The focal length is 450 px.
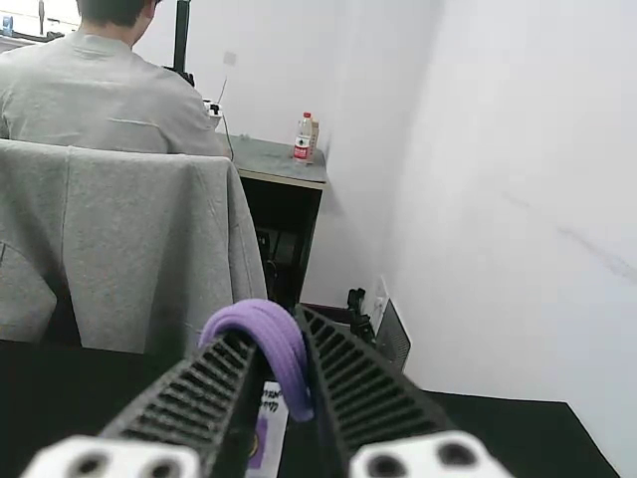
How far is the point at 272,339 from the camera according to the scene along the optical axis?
0.11 m

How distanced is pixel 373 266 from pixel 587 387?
1.22m

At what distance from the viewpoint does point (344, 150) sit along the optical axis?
71.34 inches

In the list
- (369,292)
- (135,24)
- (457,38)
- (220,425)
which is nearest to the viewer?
(220,425)

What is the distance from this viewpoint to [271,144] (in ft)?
6.58

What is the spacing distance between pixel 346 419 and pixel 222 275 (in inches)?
30.05

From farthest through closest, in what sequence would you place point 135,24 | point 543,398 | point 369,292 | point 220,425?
point 369,292 → point 135,24 → point 543,398 → point 220,425

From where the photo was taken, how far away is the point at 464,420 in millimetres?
599

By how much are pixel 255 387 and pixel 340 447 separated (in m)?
0.04

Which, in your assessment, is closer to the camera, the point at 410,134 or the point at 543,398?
the point at 543,398

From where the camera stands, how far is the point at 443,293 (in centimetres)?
118.2

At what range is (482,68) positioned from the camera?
1.20m

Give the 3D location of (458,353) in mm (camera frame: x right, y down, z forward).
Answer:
(340, 274, 1049)

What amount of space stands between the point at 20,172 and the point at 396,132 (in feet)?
4.44

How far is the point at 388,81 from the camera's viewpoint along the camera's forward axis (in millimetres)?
1714

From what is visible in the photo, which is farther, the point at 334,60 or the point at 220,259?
the point at 334,60

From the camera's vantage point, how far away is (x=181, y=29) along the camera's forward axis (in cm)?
134.7

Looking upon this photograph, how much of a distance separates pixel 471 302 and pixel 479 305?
3.7 cm

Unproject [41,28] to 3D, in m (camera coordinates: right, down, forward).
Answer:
(-1.153, -0.880, 1.918)

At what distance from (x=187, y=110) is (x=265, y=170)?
718mm

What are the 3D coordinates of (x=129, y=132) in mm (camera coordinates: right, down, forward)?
(-362, -203, 900)

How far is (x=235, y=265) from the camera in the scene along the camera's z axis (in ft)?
2.80

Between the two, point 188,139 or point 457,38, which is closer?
point 188,139
